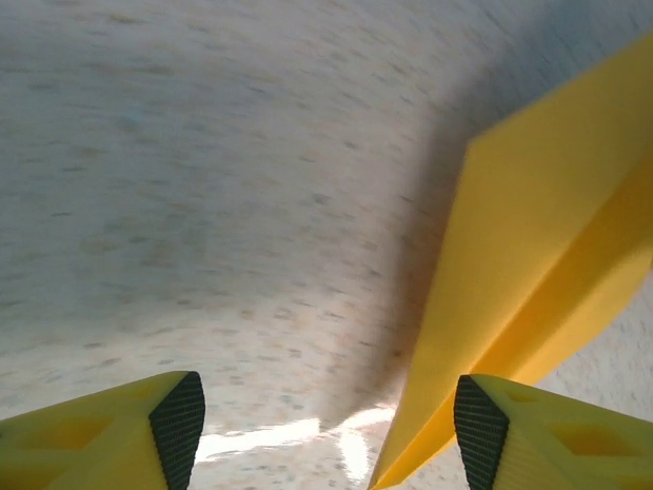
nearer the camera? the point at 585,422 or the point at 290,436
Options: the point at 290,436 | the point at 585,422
the point at 585,422
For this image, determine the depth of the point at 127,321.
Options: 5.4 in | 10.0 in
5.4 in
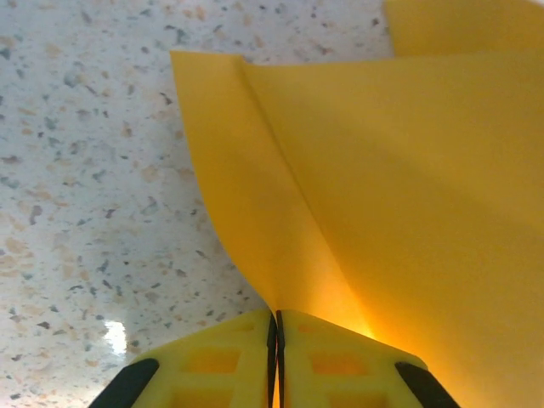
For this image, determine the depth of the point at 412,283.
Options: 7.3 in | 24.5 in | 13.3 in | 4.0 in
4.0 in
